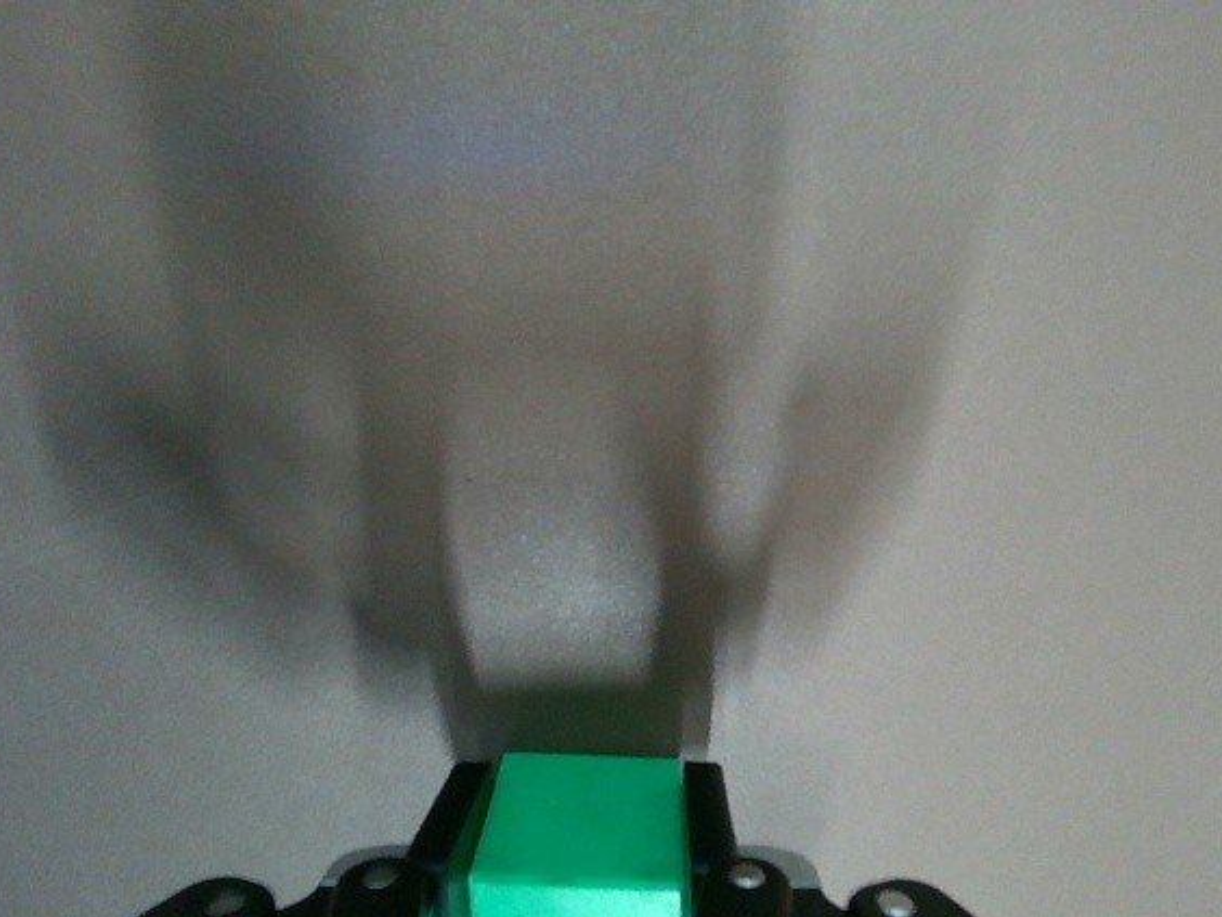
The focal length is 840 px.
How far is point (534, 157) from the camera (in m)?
0.114
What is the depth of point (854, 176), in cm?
11.6
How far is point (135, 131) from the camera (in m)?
0.112
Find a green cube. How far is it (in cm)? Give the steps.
Pixel: (581, 861)
Edge pixels: (471, 896), (687, 896)
Size in pixels = 687 - 471 = 216 px
True size ≈ 3.2 cm
Distance from the camera = focal length × true size / size in pixels = 840 × 3.2 / 216 = 12.4 cm
